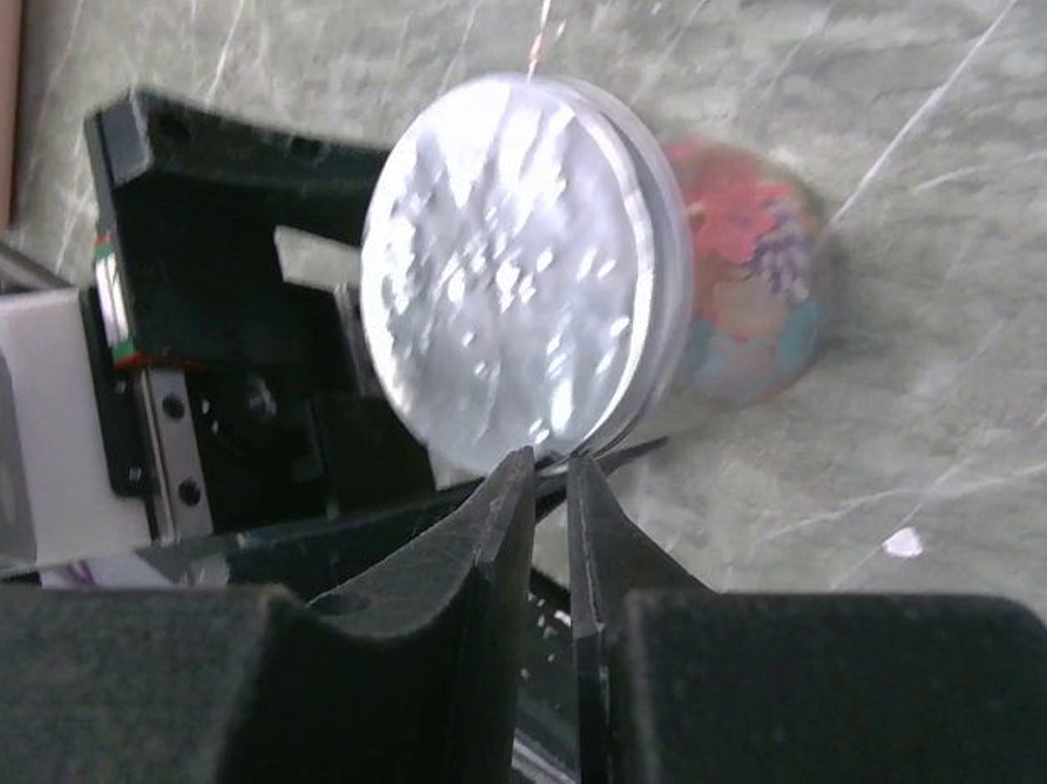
The real width of the jar at (591, 308) is roughly 2.9 inches.
Measured point to point, the jar at (591, 308) and the silver lid at (512, 249) are 0.8 inches apart.
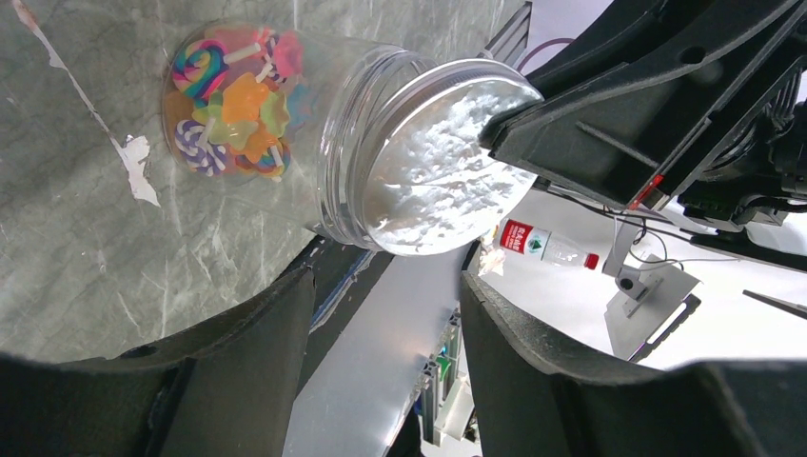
Measured point to point, the jar at (324, 124) and the lid at (435, 194) are 1.8 inches apart.
